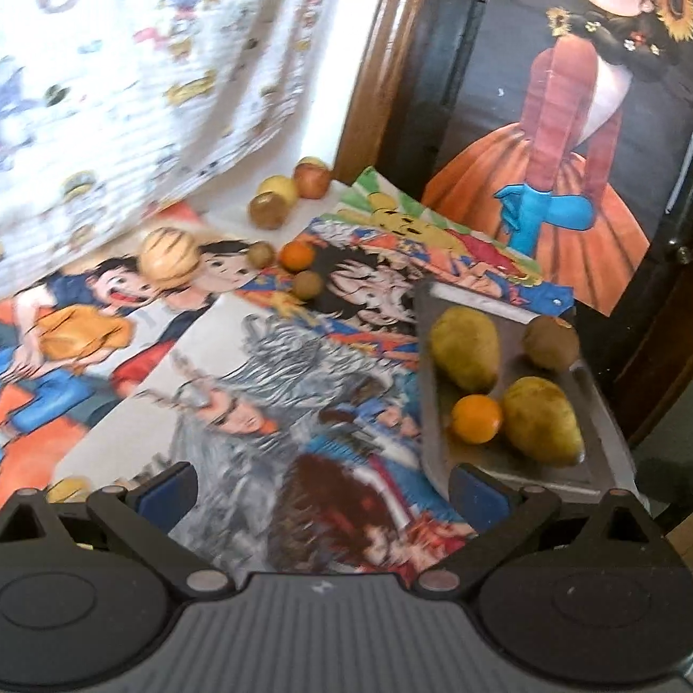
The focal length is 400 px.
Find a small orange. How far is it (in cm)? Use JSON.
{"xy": [475, 417], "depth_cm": 24.3}
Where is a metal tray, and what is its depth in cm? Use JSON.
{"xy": [605, 467], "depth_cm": 26.2}
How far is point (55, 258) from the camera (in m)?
0.236
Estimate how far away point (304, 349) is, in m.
0.285
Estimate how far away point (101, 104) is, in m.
0.197
